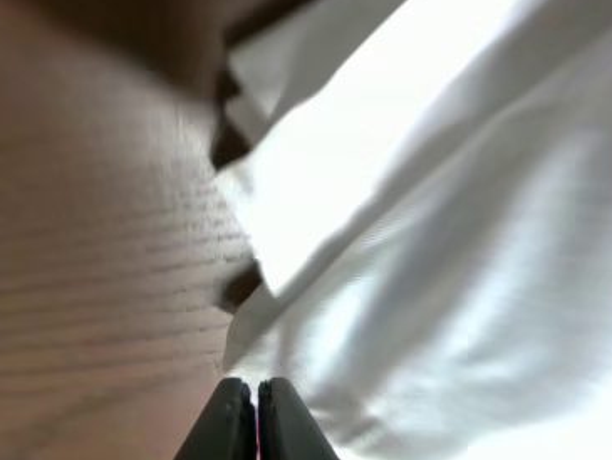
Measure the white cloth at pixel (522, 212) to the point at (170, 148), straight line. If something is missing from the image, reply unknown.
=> about 8.4 cm
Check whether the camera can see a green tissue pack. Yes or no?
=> no
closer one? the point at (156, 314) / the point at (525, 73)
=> the point at (525, 73)
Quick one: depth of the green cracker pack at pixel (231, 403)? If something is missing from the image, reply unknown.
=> unknown
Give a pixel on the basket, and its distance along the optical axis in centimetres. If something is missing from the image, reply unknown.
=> unknown
